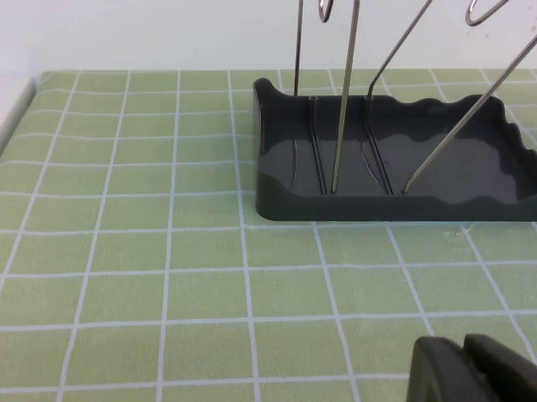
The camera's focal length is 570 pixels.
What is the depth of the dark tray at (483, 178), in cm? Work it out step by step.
Physical size ~ 21.1 cm
Edges: (259, 149), (527, 149)
Size in the image = 527 - 259 = 268 px
Distance from the camera = focal length * physical size / size in the image = 570 * 21.1 / 268 = 44.9 cm
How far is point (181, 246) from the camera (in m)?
0.37
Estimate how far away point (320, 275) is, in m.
0.35
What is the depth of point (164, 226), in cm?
38.4
